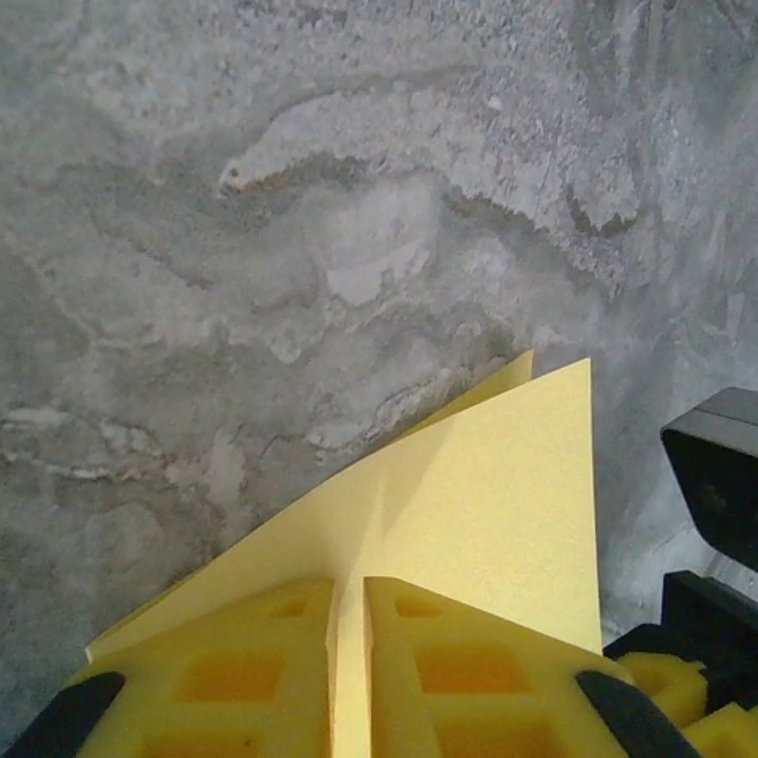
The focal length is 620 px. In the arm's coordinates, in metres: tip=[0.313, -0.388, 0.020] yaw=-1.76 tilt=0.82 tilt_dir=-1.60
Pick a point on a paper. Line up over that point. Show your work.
Paper: pixel (472, 509)
Where the gripper would land: (325, 599)
Gap right in the picture ≈ 0.033 m
Gap up in the picture ≈ 0.003 m
Picture right, in the arm's axes = (cos(yaw), sin(yaw)) = (cos(-1.76), sin(-1.76)) = (-0.188, -0.982)
Picture up, in the arm's axes = (-sin(yaw), cos(yaw)) = (0.982, -0.188)
Move = gap right * picture right + gap up * picture up = 0.033 * (-0.188, -0.982) + 0.003 * (0.982, -0.188) = (-0.003, -0.033) m
Target = tip + move = (0.313, -0.388) + (-0.003, -0.033) = (0.310, -0.421) m
Length of the move = sqrt((-0.003)^2 + (-0.033)^2) = 0.033 m
Already lined up (within 0.02 m)? 0.033 >= 0.02, so no
